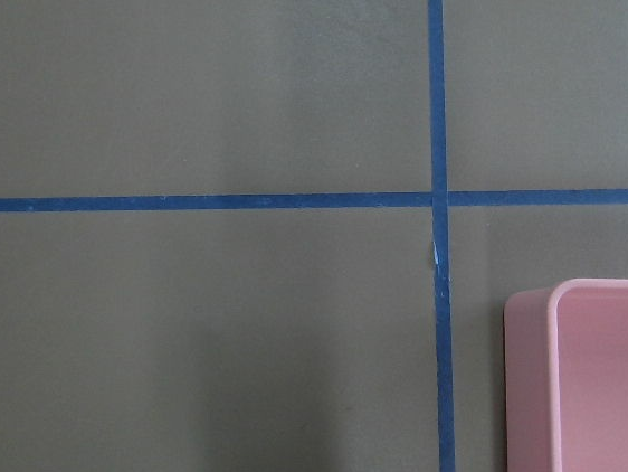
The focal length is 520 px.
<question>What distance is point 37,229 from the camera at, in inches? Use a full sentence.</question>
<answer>As far as I can tell, point 37,229 is 14.5 in from the camera.</answer>
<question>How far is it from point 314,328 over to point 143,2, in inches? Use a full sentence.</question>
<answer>Point 143,2 lies at a distance from point 314,328 of about 10.4 in.</answer>
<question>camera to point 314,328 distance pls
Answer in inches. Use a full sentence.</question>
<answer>In camera coordinates, point 314,328 has a depth of 13.7 in.</answer>
